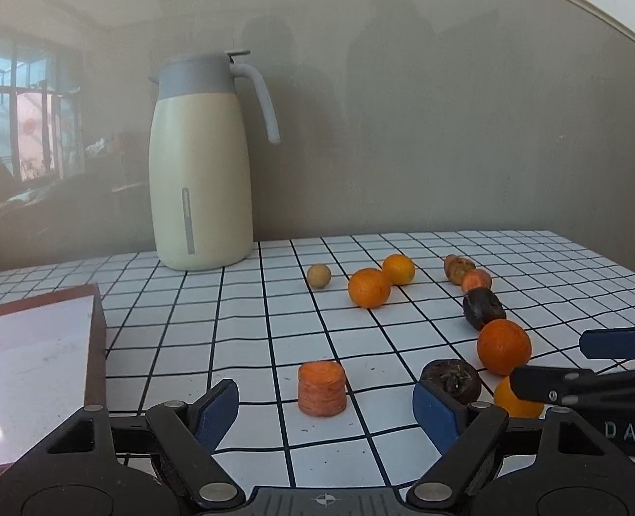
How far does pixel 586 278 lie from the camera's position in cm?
40.9

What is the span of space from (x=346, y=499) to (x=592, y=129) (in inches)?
34.80

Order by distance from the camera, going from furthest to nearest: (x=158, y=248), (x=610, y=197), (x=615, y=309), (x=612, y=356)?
(x=610, y=197) > (x=158, y=248) > (x=615, y=309) > (x=612, y=356)

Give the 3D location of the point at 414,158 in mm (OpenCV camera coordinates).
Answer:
(157, -166, 576)

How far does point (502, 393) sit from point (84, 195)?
60.7 centimetres

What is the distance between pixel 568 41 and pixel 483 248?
53.6cm

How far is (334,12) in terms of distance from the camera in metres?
0.481

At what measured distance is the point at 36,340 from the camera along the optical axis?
0.261 metres

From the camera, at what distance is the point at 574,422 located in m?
0.071

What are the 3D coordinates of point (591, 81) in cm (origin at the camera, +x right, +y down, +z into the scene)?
(59.5, -41.5, 57.2)

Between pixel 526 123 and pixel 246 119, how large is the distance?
1.663 ft

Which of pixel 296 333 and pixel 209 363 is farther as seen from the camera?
pixel 296 333

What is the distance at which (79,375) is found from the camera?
0.229 metres

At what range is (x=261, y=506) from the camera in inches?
2.06

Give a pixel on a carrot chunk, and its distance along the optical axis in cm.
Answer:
[321, 388], 20.2 cm

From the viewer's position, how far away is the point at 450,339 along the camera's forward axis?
285 mm

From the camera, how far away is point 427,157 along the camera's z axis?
57.8 centimetres
